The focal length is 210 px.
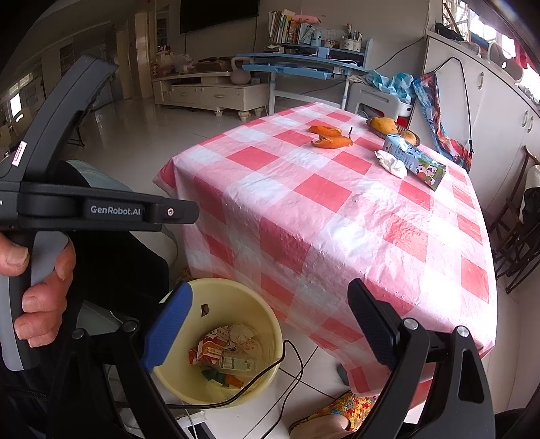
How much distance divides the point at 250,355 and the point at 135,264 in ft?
1.039

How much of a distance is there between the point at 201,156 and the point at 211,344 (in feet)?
1.312

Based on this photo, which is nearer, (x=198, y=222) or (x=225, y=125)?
(x=198, y=222)

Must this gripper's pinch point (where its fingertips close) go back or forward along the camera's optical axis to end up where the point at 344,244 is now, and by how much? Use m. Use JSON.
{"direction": "forward", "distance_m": 0.049}

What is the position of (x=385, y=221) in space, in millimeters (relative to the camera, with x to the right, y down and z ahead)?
(126, -6, 204)

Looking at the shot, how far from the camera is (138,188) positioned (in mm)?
923

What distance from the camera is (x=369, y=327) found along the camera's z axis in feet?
0.270

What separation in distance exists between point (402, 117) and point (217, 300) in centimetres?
133.3

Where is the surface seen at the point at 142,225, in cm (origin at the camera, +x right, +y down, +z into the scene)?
(-6.4, 0.0, 8.8)

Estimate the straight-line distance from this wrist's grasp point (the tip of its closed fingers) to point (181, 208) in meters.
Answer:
0.085

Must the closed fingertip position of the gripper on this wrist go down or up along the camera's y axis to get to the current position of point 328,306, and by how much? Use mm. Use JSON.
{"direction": "down", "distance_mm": 55}

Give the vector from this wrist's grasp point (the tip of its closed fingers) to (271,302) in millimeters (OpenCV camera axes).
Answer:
(-1, 90, 200)

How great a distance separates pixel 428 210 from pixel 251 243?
0.245m

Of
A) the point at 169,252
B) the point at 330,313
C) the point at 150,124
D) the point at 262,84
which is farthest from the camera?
the point at 150,124

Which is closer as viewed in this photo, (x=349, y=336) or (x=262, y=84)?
(x=349, y=336)

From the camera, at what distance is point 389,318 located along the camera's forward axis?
0.073 m

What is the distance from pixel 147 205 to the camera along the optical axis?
0.090 metres

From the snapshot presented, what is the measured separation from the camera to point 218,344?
41.8 centimetres

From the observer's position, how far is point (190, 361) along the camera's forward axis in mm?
370

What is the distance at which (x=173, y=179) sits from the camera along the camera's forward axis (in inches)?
11.63

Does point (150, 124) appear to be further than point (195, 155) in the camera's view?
Yes

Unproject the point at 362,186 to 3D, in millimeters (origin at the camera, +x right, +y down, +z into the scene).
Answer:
(119, -53, 248)

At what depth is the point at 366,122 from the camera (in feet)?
1.373

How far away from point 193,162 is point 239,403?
13.23 inches

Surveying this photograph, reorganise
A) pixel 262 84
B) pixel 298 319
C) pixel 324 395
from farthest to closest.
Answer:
pixel 262 84, pixel 324 395, pixel 298 319

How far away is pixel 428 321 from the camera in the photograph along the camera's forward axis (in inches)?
5.18

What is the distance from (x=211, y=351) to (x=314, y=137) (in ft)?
1.596
